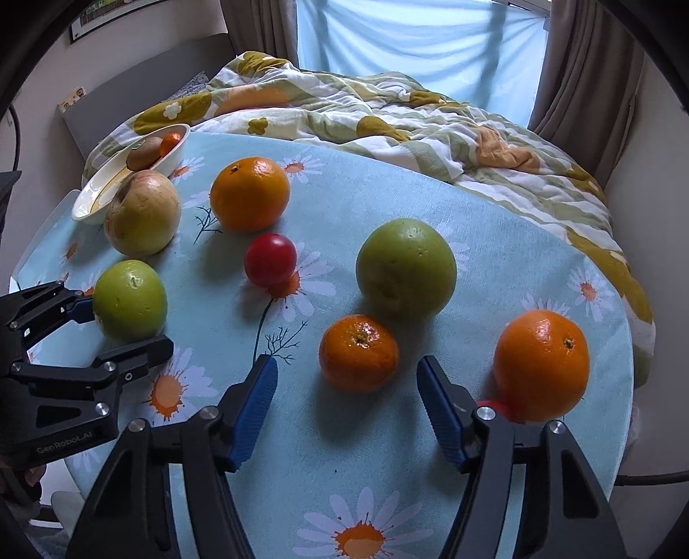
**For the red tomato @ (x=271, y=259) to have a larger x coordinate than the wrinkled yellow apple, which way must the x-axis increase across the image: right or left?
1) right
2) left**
1) right

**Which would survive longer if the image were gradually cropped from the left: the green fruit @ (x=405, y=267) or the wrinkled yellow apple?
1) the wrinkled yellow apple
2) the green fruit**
2) the green fruit

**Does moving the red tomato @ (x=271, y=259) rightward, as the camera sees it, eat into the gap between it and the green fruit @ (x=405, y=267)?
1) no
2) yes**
2) yes

